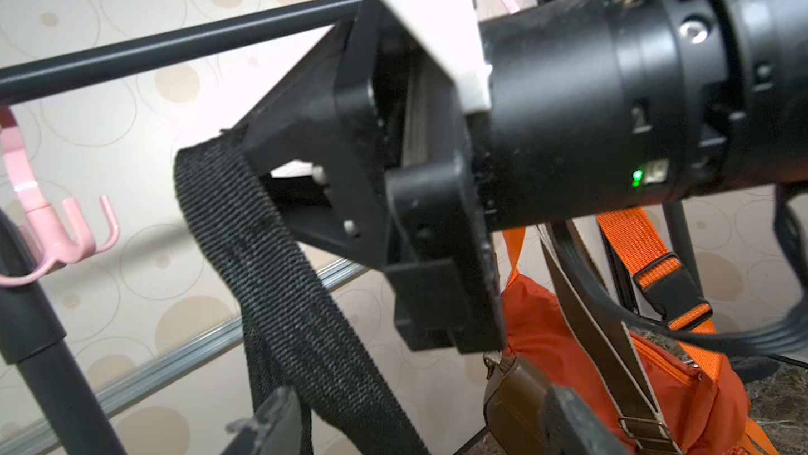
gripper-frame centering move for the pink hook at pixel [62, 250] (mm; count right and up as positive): (-204, -34)
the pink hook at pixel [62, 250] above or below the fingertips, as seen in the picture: above
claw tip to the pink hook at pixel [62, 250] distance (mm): 235
